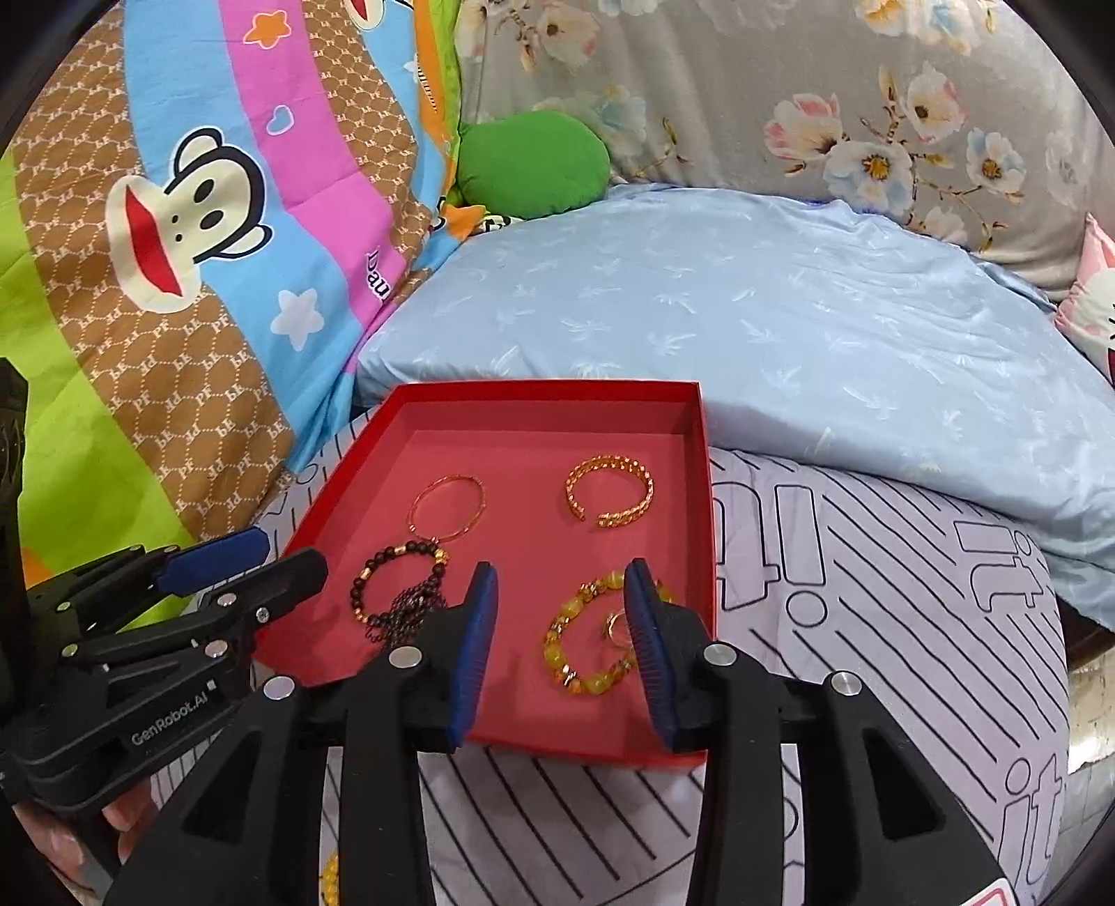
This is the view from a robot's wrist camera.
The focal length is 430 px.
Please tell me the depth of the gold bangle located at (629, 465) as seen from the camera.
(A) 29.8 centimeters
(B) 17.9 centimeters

(A) 29.8 centimeters

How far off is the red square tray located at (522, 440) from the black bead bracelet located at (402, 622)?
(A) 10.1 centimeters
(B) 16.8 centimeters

(B) 16.8 centimeters

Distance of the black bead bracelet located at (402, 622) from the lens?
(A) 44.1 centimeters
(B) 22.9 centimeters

(B) 22.9 centimeters

